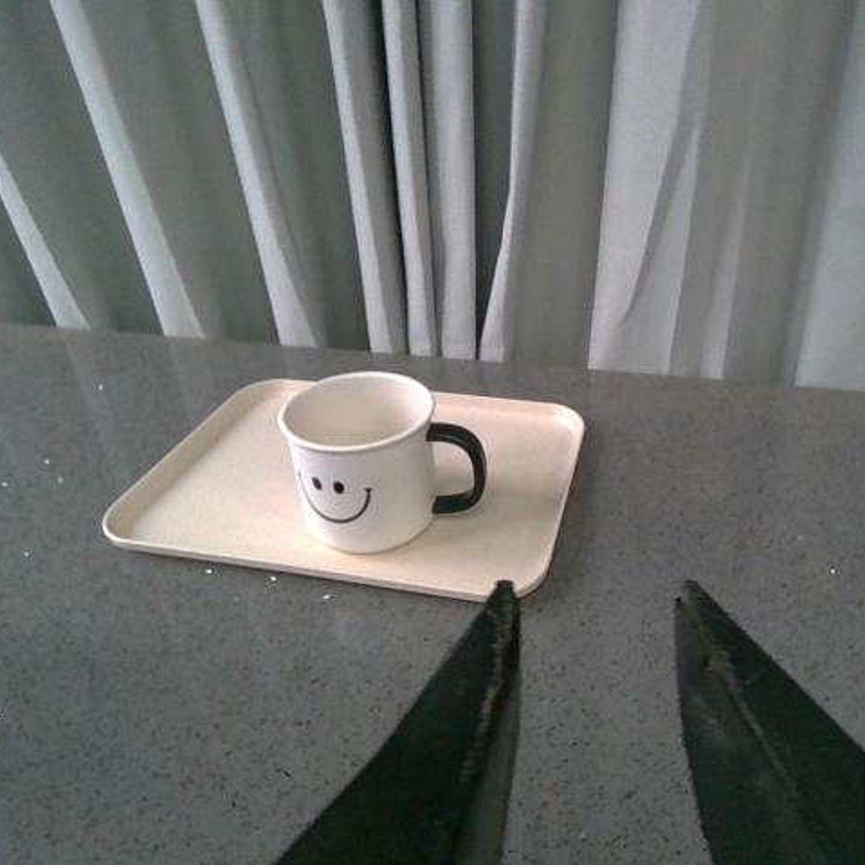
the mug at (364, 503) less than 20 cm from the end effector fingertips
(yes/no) No
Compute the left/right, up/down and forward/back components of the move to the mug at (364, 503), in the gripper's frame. Left: 11.6 cm / down: 18.3 cm / forward: 28.5 cm
